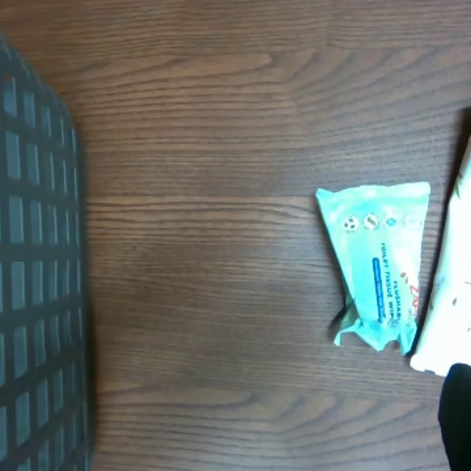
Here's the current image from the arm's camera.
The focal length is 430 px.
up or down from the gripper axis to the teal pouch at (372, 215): Down.
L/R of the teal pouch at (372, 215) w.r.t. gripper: Right.
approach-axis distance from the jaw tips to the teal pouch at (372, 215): 22.4 centimeters.
